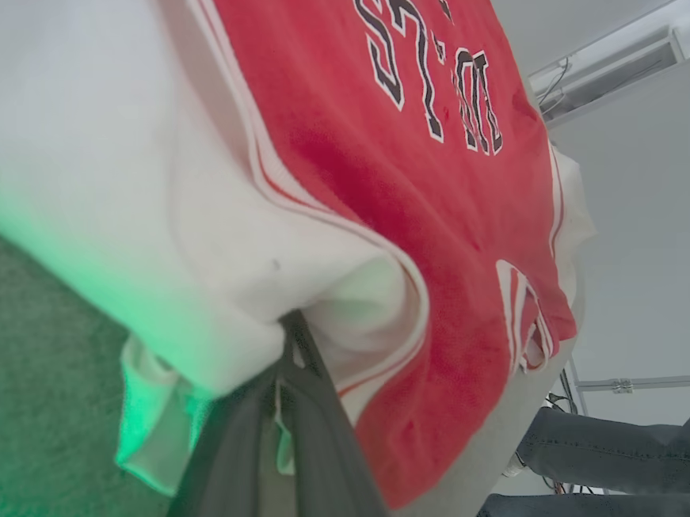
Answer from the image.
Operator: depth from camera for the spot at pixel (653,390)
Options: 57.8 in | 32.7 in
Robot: 57.8 in
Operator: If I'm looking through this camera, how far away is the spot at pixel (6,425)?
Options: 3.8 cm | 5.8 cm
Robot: 5.8 cm
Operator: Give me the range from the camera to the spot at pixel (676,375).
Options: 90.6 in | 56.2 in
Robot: 56.2 in
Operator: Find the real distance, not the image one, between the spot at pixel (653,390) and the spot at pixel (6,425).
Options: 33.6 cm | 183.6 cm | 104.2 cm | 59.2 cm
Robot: 183.6 cm
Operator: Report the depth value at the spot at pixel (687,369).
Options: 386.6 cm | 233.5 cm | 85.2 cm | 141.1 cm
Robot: 141.1 cm
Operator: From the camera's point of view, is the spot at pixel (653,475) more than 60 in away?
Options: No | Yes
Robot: No
